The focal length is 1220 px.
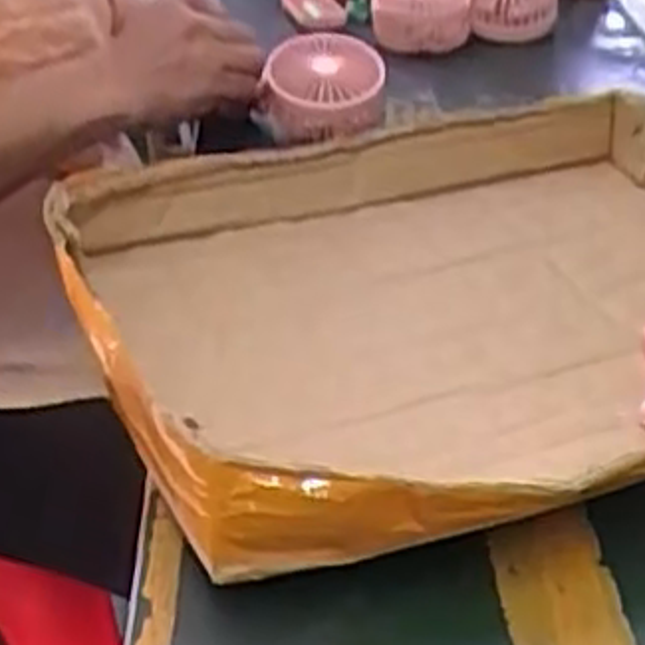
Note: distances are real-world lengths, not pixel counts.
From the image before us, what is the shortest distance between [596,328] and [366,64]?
1.243ft

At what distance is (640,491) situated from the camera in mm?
563

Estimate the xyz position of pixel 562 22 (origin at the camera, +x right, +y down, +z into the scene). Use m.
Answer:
(0.248, -0.305, 1.277)

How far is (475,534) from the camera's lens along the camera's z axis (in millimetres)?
527

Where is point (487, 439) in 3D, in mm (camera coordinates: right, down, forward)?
(81, 57, 591)

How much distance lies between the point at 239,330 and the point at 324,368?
0.227ft

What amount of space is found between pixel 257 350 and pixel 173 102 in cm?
28.3

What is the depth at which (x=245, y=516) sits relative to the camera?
48.2 centimetres

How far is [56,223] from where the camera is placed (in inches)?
27.68

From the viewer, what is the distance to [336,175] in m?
0.852

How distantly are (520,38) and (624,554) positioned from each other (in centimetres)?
79.5

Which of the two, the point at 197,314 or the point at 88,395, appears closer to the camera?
the point at 197,314

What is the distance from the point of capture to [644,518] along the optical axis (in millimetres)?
548

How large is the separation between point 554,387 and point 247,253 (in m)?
0.259

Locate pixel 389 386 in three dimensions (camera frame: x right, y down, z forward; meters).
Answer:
(0.036, 0.034, 0.652)

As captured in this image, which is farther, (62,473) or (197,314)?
(62,473)

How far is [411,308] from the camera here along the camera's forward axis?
740 millimetres

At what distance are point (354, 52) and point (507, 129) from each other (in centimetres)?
17.1

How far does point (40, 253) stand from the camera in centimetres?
97.6

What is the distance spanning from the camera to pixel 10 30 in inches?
35.10
